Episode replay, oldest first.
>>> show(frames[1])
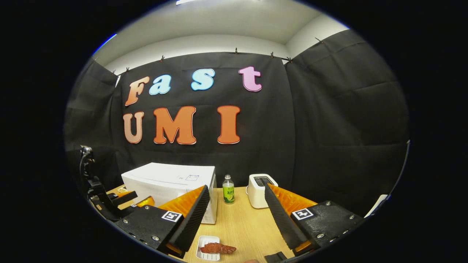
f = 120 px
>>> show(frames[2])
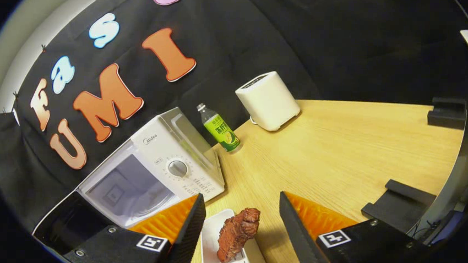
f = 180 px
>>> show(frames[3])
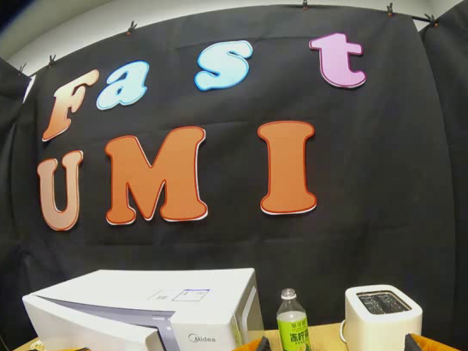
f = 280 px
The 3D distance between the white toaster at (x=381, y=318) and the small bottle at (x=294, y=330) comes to 179 millimeters.
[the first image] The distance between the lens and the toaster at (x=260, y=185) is 498 millimeters.
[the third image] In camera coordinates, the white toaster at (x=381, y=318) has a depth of 335 millimeters.
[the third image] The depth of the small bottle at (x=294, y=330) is 437 millimeters.
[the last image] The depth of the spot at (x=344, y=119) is 788 millimeters.
